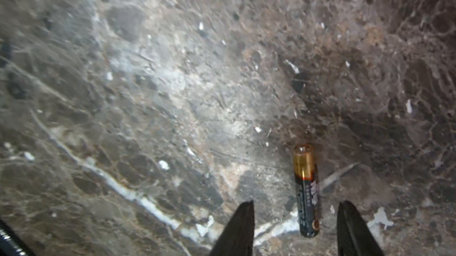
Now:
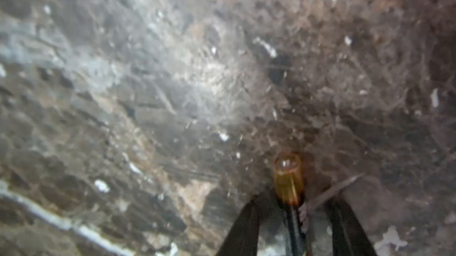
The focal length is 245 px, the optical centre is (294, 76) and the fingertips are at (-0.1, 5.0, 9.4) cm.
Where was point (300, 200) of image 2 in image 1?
[312, 177]
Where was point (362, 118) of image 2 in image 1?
[357, 119]
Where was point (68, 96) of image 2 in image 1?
[152, 95]
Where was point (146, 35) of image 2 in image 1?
[212, 55]
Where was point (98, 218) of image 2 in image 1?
[157, 192]
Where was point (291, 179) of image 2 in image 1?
[306, 159]
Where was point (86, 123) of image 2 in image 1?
[160, 115]
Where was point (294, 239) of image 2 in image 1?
[306, 208]
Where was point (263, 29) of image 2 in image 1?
[290, 54]
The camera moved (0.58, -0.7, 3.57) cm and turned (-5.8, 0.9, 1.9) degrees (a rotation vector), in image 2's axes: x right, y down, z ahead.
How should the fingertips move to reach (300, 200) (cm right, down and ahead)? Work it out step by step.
Same point in image 1: (312, 177)
Lens distortion: small
Corrected for the turn = (312, 177) rotated by (5.8, -0.9, -1.9) degrees = (310, 148)
Disparity in y = 148 - 200 = -52 px
Pixels from centre = 148 - 76 = 72 px
Depth = (focal length × move down - pixels from centre × move ahead) / disparity = (245 × (-0.7) - 72 × 3.57) / (-52) = (-171.5 - 257.04) / (-52) = -428.54 / (-52) = 8.2 cm
Right of the camera ≈ 0.2 cm
Down from the camera ≈ 3.9 cm
Offset = (right, down, depth) - fingertips = (0.2, 3.9, 8.2) - (-0.1, 5.0, 9.4) = (0.3, -1.1, -1.2) cm
Between the fingers? maybe
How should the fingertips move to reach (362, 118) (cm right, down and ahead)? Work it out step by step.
Same point in image 1: (357, 119)
Lens distortion: small
Corrected for the turn = (357, 119) rotated by (5.8, -0.9, -1.9) degrees = (353, 92)
Disparity in y = 92 - 118 = -26 px
Pixels from centre = 92 - 76 = 16 px
Depth = (focal length × move down - pixels from centre × move ahead) / disparity = (245 × (-0.7) - 16 × 3.57) / (-26) = (-171.5 - 57.12) / (-26) = -228.62 / (-26) = 8.8 cm
Right of the camera = (x - centre x) × depth / focal length = (362 - 294) × 8.8 / 245 = 2.4 cm
Down from the camera = (y - centre y) × depth / focal length = (118 - 76) × 8.8 / 245 = 1.5 cm
Offset = (right, down, depth) - fingertips = (2.4, 1.5, 8.8) - (-0.1, 5.0, 9.4) = (2.5, -3.5, -0.6) cm
Between the fingers? no
